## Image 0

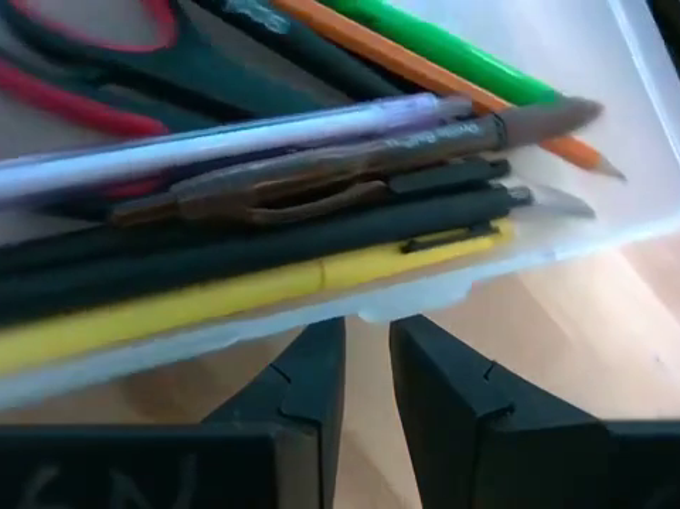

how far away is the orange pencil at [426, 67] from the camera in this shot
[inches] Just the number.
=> 4.5
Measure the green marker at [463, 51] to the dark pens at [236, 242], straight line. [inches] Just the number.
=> 3.0
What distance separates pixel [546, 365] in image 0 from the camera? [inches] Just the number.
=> 5.7
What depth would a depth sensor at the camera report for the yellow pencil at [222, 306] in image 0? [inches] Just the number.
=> 3.8
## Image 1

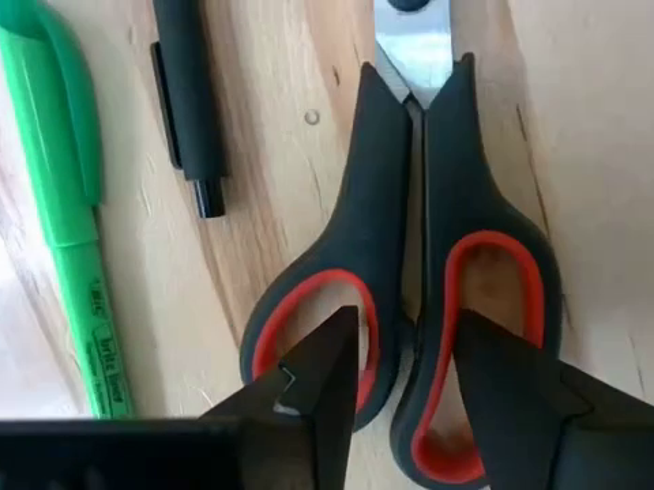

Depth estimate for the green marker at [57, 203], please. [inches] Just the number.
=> 4.3
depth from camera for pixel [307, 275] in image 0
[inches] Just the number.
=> 3.9
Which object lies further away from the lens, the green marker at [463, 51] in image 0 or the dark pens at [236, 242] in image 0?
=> green marker
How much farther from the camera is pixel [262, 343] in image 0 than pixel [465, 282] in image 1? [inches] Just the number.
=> 0.8
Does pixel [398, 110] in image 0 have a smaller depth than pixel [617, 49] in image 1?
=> no
